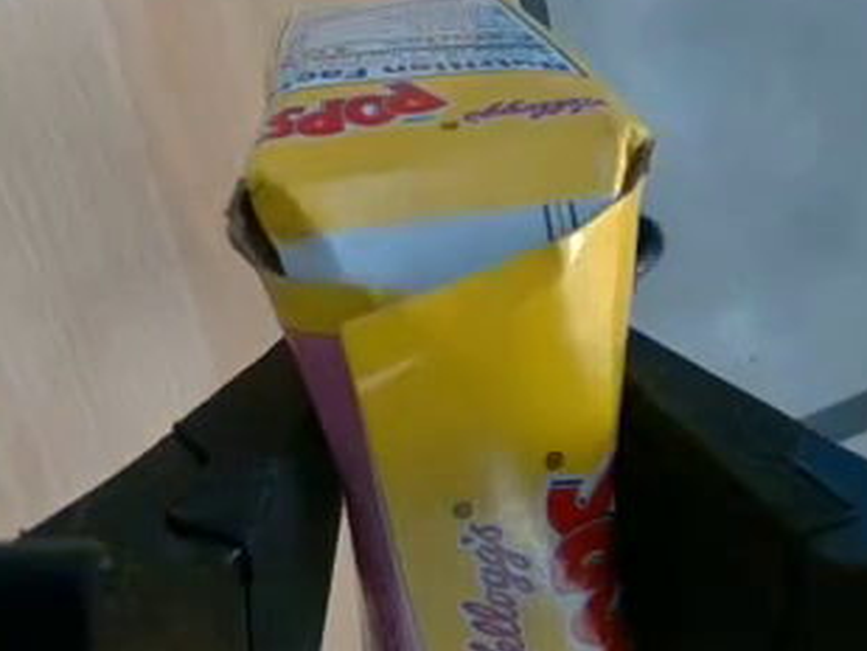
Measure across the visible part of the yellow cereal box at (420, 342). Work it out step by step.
Real span: about 2.9 cm
Edges: (284, 342), (627, 342)
Span in the image = 627 - 284 = 343 px
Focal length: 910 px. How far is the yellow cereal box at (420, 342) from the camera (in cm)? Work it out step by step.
Distance = focal length * real span / span in the image = 910 * 2.9 / 343 = 7.7 cm
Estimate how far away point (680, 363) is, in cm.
8.9
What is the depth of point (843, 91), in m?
1.449
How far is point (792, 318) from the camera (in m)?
1.464
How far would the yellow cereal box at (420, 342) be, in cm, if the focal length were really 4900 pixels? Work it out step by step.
Distance = focal length * real span / span in the image = 4900 * 2.9 / 343 = 41.4 cm
